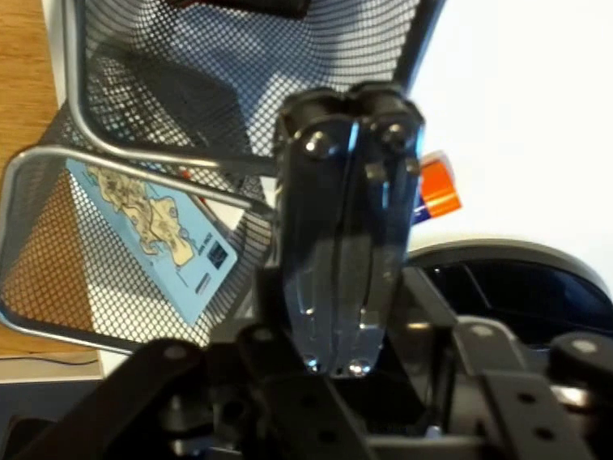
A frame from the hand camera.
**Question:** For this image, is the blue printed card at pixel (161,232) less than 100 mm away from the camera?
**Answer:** No.

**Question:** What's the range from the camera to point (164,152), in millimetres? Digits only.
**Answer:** 193

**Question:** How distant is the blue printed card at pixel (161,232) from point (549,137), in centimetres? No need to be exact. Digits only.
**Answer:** 21

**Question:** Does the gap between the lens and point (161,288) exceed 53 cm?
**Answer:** No.

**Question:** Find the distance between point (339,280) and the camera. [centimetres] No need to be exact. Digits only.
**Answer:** 14

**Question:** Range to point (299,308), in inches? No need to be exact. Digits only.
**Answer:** 6

